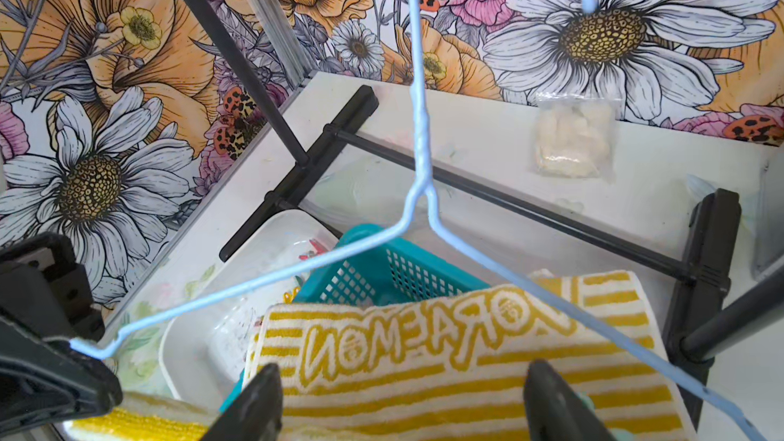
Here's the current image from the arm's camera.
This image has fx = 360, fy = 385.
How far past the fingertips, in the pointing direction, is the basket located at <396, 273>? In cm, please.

28 centimetres.

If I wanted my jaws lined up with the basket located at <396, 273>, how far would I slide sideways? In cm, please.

1 centimetre to the left.

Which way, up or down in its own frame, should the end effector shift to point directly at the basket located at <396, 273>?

Go down.

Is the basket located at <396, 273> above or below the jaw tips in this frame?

The basket located at <396, 273> appears above the jaw tips in the frame.

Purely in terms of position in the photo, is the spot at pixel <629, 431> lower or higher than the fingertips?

The spot at pixel <629, 431> is lower in the photo.

